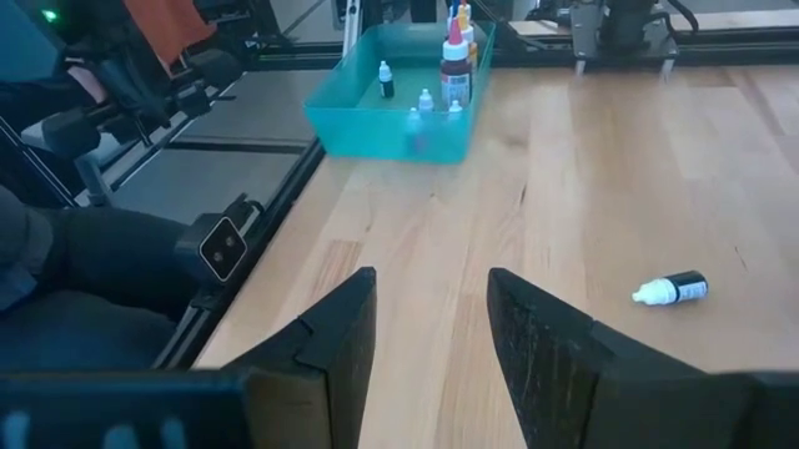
Query: To widen the gap between the small bottle near (681, 287) and the white cap near (426, 99) by nudging only the white cap near (426, 99), which side of the white cap near (426, 99) do you touch, right or left, in the camera's view?
Result: right
Query: If the small bottle near (681, 287) had been mistakenly moved to exactly where the white cap near (426, 99) is, which way would it need to go back in the image, right or left?
Result: right
Query: Of the statements the white cap near (426, 99) is nearer or the small bottle near (681, 287) is nearer, regarding closeness to the lens, which one is an error?
Result: the white cap is nearer
Query: Towing the small bottle near (681, 287) and the white cap near (426, 99) away from the lens together, is the white cap near (426, 99) the trailing one?
Result: no
